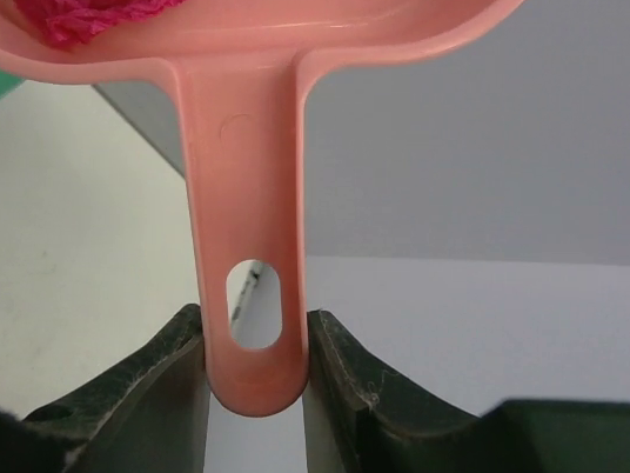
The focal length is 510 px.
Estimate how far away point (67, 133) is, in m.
0.489
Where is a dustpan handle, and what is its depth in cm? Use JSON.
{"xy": [239, 105], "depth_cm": 11.3}
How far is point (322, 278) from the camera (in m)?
0.702
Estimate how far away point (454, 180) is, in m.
0.482
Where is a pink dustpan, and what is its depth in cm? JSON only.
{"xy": [285, 20], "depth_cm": 12.8}
